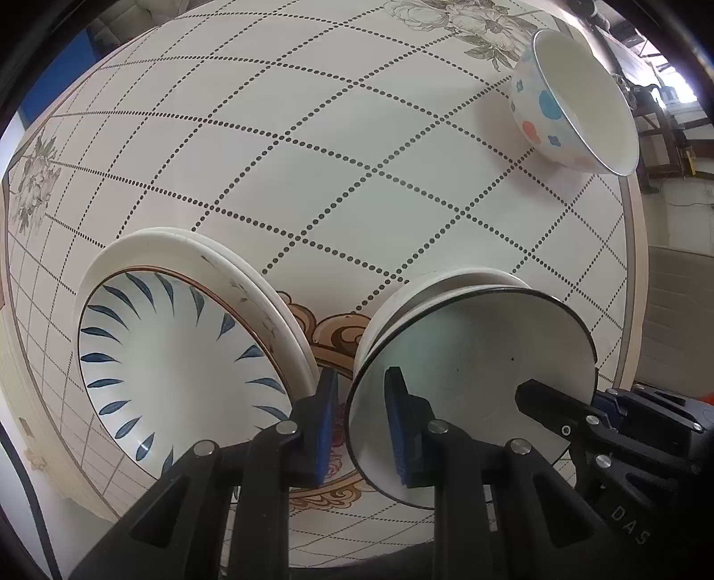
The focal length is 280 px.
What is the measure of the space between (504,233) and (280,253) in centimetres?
14.9

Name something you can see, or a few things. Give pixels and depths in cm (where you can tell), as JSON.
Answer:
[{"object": "polka-dot bowl", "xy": [575, 103]}, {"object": "round table", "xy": [334, 156], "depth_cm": 14.8}]

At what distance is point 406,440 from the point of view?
0.074 m

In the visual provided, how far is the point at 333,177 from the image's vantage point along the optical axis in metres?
0.151

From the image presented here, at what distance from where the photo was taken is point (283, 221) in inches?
6.09

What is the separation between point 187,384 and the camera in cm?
15.2

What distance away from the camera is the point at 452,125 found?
14.7 centimetres

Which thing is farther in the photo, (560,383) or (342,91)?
(342,91)

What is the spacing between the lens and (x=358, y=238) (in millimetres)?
160

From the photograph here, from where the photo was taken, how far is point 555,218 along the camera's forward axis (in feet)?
0.540

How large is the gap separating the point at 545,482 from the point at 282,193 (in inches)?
7.11

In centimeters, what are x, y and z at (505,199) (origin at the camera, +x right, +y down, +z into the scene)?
(10.1, -7.2, 16.0)

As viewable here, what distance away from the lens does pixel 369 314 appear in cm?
17.1

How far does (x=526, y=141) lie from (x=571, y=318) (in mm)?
145

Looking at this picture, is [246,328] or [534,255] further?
[534,255]

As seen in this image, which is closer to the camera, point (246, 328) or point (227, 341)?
point (246, 328)

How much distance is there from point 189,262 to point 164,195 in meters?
0.081

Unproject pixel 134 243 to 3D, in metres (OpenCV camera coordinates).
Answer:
(-0.121, -0.032, 0.108)
